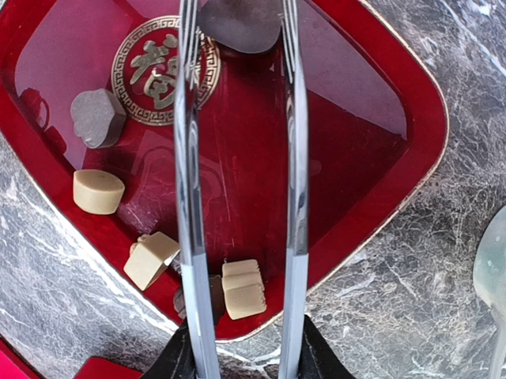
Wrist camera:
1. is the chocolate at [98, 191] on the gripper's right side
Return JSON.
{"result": false}
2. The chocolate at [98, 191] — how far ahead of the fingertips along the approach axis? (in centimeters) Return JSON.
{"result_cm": 3.4}
